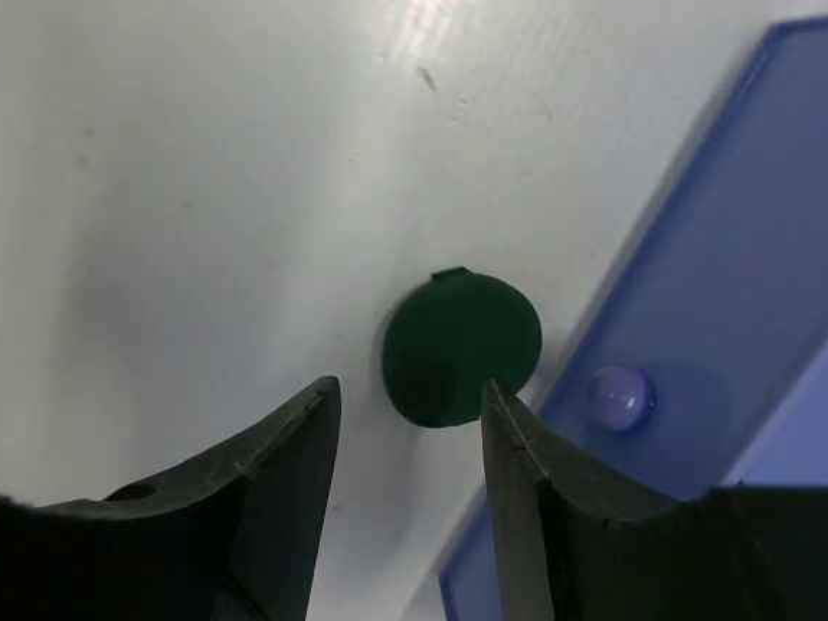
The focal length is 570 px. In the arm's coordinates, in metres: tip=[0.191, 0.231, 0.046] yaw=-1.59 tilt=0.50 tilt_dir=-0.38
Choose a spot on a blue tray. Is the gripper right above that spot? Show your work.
Blue tray: pixel (742, 304)
Spot straight below the gripper: (393, 343)
Error right in the picture ≈ 0.084 m
Error up in the picture ≈ 0.024 m
Picture right, in the arm's axes = (cos(yaw), sin(yaw)) = (cos(-1.59), sin(-1.59)) = (-0.019, -1.000)
Picture up, in the arm's axes = (-sin(yaw), cos(yaw)) = (1.000, -0.019)
Move = error right · picture right + error up · picture up = 0.084 · (-0.019, -1.000) + 0.024 · (1.000, -0.019) = (0.022, -0.084) m
New position = tip + move = (0.191, 0.231) + (0.022, -0.084) = (0.213, 0.147) m
Length of the move = √(0.022² + (-0.084)²) = 0.087 m
Lined up (within 0.02 m)? 0.087 ≥ 0.02, so no
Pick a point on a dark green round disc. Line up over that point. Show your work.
Dark green round disc: pixel (467, 330)
Spot straight below the gripper: (393, 343)
Error right in the picture ≈ 0.023 m
Error up in the picture ≈ 0.002 m
Picture right, in the arm's axes = (cos(yaw), sin(yaw)) = (cos(-1.59), sin(-1.59)) = (-0.019, -1.000)
Picture up, in the arm's axes = (-sin(yaw), cos(yaw)) = (1.000, -0.019)
Move = error right · picture right + error up · picture up = 0.023 · (-0.019, -1.000) + 0.002 · (1.000, -0.019) = (0.002, -0.023) m
New position = tip + move = (0.191, 0.231) + (0.002, -0.023) = (0.193, 0.208) m
Length of the move = √(0.002² + (-0.023)²) = 0.023 m
Lined up already (within 0.02 m)? 0.023 ≥ 0.02, so no
